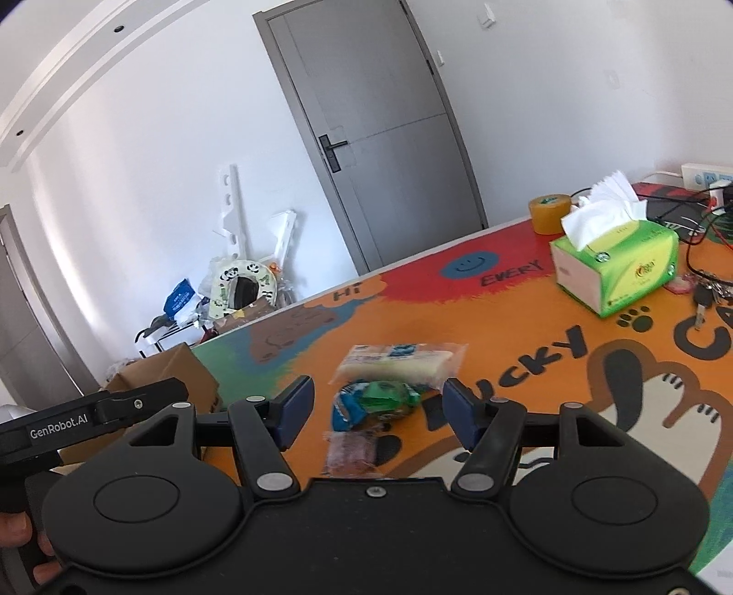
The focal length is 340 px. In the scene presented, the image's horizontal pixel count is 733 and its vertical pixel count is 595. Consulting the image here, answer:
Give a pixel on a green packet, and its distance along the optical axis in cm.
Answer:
(390, 396), 26.8 cm

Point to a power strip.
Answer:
(706, 175)

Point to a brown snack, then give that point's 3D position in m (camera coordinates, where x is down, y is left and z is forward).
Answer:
[353,451], at (0.115, 0.017, 0.247)

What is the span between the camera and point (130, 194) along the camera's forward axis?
1741 mm

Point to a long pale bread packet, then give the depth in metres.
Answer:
[398,365], 0.318 metres

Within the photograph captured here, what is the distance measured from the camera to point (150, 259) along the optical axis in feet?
6.343

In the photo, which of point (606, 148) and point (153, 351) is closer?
point (606, 148)

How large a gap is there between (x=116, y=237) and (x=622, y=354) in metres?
2.615

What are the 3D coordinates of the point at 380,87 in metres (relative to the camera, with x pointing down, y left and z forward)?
(-1.235, -0.022, 1.691)

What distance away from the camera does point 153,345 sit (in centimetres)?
201.8

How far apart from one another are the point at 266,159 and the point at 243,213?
1.154ft

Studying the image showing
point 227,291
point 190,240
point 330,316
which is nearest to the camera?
point 330,316

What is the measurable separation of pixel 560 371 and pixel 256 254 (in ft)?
6.410

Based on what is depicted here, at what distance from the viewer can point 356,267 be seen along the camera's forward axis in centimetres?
210.3

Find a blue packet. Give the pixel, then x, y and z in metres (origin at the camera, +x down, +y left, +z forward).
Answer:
(348, 409), at (0.096, 0.025, 0.295)

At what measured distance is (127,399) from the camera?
0.460 ft

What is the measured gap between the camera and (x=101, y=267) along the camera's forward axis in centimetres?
190.4

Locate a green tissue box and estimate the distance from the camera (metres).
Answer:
(614, 265), 0.268 metres

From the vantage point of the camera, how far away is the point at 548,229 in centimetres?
51.4

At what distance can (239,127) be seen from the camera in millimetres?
1693

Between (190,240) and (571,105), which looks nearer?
(571,105)

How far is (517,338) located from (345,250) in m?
1.789

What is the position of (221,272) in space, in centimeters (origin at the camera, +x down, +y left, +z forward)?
(-15.9, 81.2, 166.7)
